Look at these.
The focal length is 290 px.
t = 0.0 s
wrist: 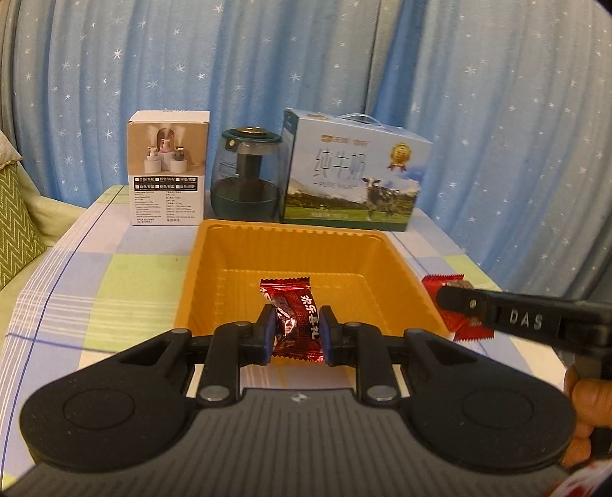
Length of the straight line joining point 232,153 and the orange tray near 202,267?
About 19.8 centimeters.

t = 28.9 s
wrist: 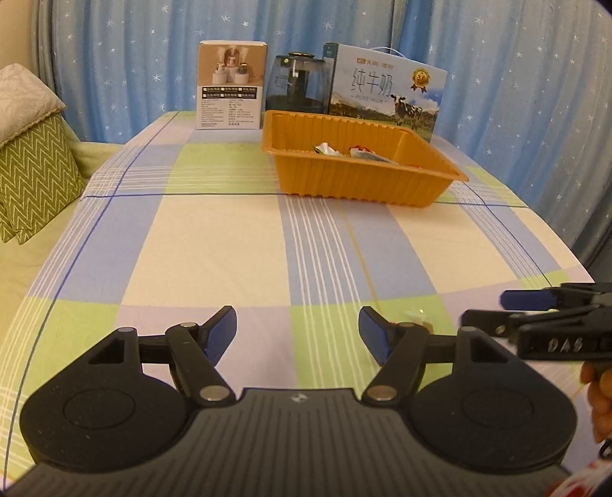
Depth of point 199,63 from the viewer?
About 44.2 centimeters.

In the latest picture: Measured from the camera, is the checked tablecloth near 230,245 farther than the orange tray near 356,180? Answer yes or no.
No.

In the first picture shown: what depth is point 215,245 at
About 36.9 centimeters.

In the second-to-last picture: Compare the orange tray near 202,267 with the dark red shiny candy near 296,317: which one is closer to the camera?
The dark red shiny candy.

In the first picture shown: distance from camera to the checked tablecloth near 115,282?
About 32.3 centimeters.

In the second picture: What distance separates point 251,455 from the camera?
About 4.1 centimeters.

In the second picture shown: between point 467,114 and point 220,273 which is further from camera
Point 467,114.

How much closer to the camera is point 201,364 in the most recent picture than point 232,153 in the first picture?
34.6 centimeters.

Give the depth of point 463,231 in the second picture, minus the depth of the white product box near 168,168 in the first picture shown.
-5.9 centimeters.

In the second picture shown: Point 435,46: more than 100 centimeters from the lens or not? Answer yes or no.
No.

